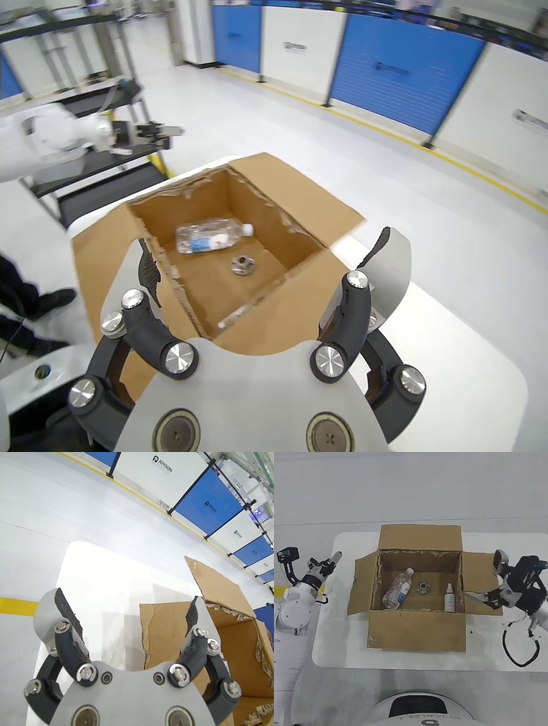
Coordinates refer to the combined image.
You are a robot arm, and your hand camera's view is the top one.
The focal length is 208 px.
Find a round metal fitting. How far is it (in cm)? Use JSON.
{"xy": [243, 263], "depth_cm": 47.2}
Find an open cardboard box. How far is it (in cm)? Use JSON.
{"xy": [300, 188], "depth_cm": 43.9}
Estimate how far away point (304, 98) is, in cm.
306.2
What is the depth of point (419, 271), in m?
1.225
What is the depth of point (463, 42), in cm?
162.7
